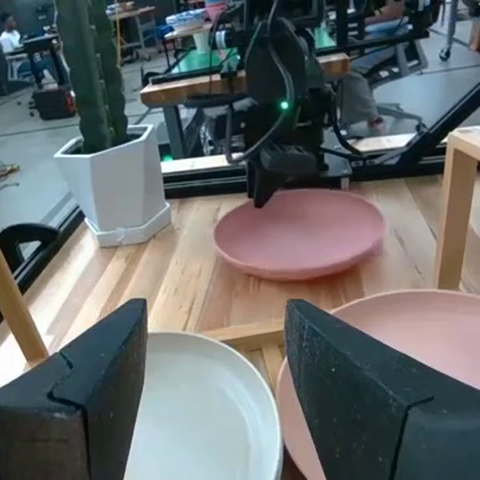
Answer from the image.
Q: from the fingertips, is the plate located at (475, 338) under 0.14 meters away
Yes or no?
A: no
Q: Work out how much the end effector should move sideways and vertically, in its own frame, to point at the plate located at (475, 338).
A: 0.208 meters to the right, 0.120 meters down
